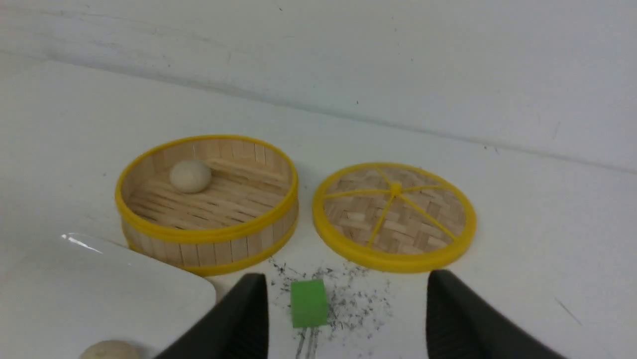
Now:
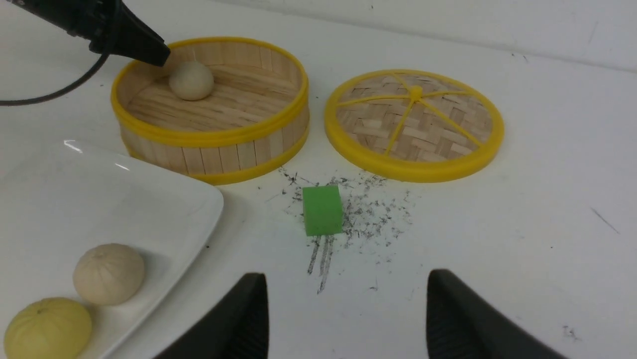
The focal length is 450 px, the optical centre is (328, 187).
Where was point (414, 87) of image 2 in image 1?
[394, 181]
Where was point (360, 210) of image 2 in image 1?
[344, 301]
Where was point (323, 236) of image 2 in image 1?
[309, 328]
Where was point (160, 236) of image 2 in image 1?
[155, 329]
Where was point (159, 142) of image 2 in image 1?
[158, 238]
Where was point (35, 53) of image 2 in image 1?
[43, 141]
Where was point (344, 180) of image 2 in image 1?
[329, 271]
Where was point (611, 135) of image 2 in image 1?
[575, 227]
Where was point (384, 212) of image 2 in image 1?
[366, 303]
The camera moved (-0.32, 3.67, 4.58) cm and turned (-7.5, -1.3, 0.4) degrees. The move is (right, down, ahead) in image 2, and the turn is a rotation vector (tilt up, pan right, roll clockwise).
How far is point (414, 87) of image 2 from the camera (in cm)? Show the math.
In image 1: (394, 181)
Lens distortion: small
With the camera's turn undone = (394, 181) rotated by (7.5, 1.3, -0.4) degrees = (405, 121)
Disparity in y = 121 - 87 = 34 px
Pixels from centre = 121 - 187 = -66 px
Depth = (focal length * move down - pixels from centre * move ahead) / disparity = (450 * 3.67 - (-66) * 4.58) / 34 = (1651.5 - (-302.28)) / 34 = 1953.78 / 34 = 57.5 cm
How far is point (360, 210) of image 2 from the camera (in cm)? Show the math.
In image 1: (344, 301)
Lens distortion: small
With the camera's turn undone = (344, 301) rotated by (7.5, 1.3, -0.4) degrees = (354, 240)
Disparity in y = 240 - 210 = 30 px
Pixels from centre = 240 - 187 = 53 px
Depth = (focal length * move down - pixels from centre * move ahead) / disparity = (450 * 3.67 - 53 * 4.58) / 30 = (1651.5 - 242.74) / 30 = 1408.76 / 30 = 47.0 cm
